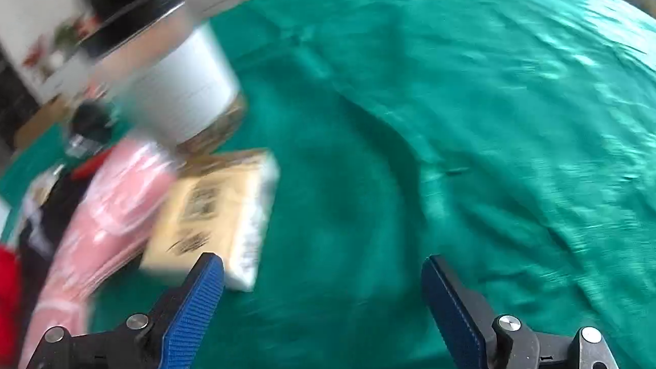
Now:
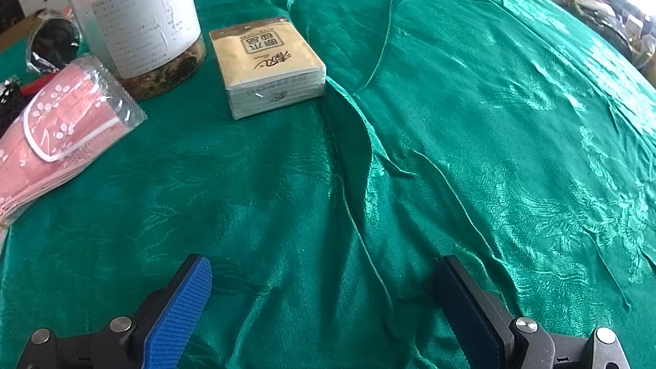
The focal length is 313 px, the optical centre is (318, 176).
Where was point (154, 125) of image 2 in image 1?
hidden
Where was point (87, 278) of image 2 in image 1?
hidden
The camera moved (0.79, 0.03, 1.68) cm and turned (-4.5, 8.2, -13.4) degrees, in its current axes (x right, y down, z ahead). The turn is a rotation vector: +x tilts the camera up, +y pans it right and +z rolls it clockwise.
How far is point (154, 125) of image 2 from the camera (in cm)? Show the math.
In image 1: hidden, so can't triangulate
Depth by eye ≈ 17.0 cm
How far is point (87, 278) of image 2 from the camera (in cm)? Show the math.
In image 1: hidden, so can't triangulate
Depth by eye ≈ 11.1 cm
